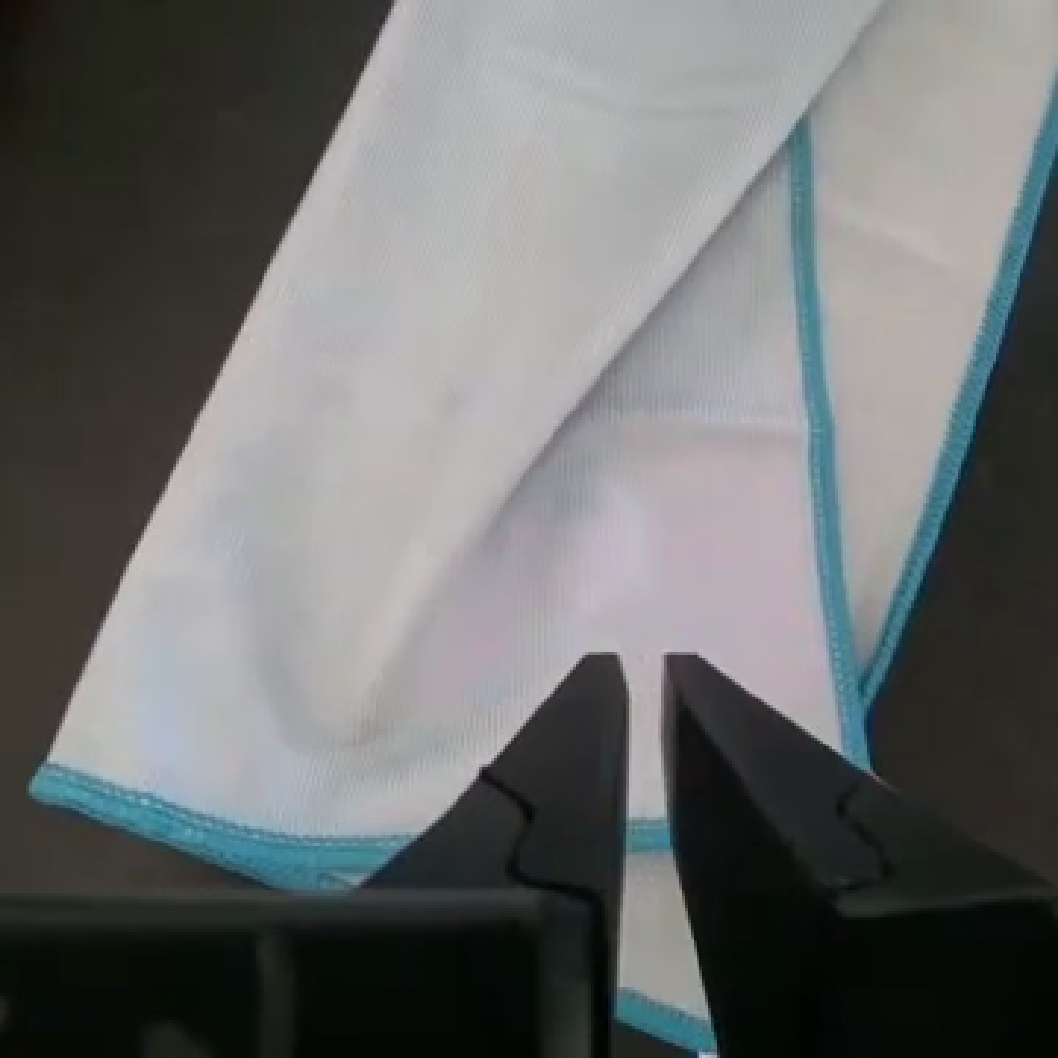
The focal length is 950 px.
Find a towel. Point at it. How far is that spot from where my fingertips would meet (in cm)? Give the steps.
Where the fingertips would meet: at (648, 704), depth ≈ 11.0 cm
Towel: at (583, 430), depth ≈ 22.6 cm
Forward = object depth - fingertip depth = 22.6 - 11.0 = 11.6 cm
Right of the fingertips ≈ -0.5 cm
Down from the fingertips ≈ -4.4 cm
Straight-line distance = sqrt(forward^2 + right^2 + down^2) = sqrt(11.6^2 + (-0.5)^2 + (-4.4)^2) = 12.4 cm
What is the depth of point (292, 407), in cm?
21.7
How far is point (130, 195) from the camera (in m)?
0.220
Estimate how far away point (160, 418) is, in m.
0.213
